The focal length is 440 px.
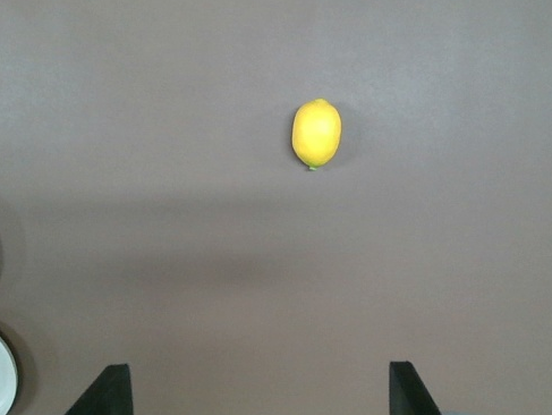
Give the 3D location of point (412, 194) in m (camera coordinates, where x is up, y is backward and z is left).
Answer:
(0.018, -0.607, -0.190)

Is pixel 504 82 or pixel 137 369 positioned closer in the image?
pixel 504 82

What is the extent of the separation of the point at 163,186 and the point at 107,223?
0.103 m

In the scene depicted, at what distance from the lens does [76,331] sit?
2.224ft

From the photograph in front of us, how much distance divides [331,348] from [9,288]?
19.52 inches

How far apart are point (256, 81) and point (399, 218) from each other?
0.901 feet

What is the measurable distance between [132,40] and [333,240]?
0.393 metres

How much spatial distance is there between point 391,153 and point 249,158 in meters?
0.196

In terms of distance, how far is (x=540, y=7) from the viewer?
21.88 inches

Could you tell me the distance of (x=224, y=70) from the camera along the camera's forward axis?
600mm

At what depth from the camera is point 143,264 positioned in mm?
653

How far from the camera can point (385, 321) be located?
2.095ft

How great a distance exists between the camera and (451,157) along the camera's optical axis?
23.41 inches

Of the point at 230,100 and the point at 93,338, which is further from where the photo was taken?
the point at 93,338

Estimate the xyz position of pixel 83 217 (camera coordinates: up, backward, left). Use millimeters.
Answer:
(-14, -648, 281)

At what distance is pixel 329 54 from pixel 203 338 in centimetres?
44.8

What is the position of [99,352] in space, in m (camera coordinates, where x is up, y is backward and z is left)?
(-0.223, -0.681, 0.272)

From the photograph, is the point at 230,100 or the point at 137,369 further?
the point at 137,369

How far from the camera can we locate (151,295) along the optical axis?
2.164 feet

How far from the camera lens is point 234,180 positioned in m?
0.623

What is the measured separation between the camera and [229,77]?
60.1 centimetres
